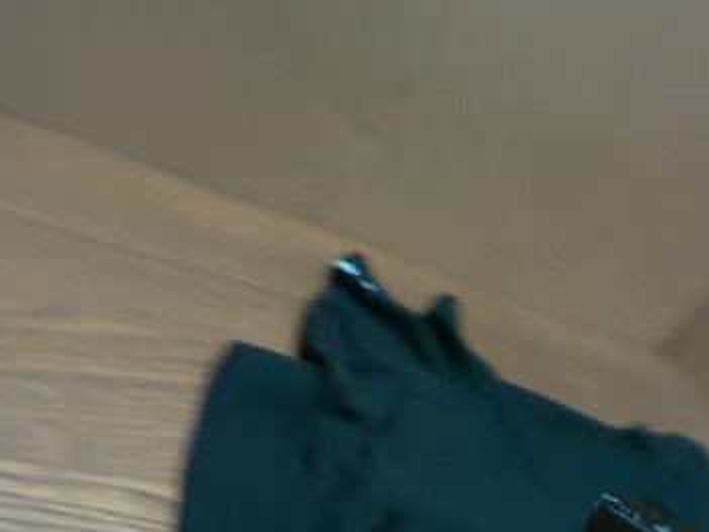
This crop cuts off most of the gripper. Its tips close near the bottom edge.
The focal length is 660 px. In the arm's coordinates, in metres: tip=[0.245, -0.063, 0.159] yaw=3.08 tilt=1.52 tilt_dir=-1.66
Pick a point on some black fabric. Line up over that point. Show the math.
Black fabric: at (398, 482)
Spot straight below the gripper: below the image
Gap right in the image ≈ 0.180 m
Gap up in the image ≈ 0.230 m
Image right, in the arm's axes = (cos(yaw), sin(yaw)) = (cos(3.08), sin(3.08)) = (-0.998, 0.062)
Image up, in the arm's axes = (-sin(yaw), cos(yaw)) = (-0.062, -0.998)
Move = gap right * image right + gap up * image up = 0.180 * (-0.998, 0.062) + 0.230 * (-0.062, -0.998) = (-0.194, -0.218) m
Goal = tip + move = (0.245, -0.063) + (-0.194, -0.218) = (0.051, -0.281) m
Distance to move = sqrt((-0.194)^2 + (-0.218)^2) = 0.292 m
Lined up to begin with (within 0.02 m)? 0.292 >= 0.02, so no
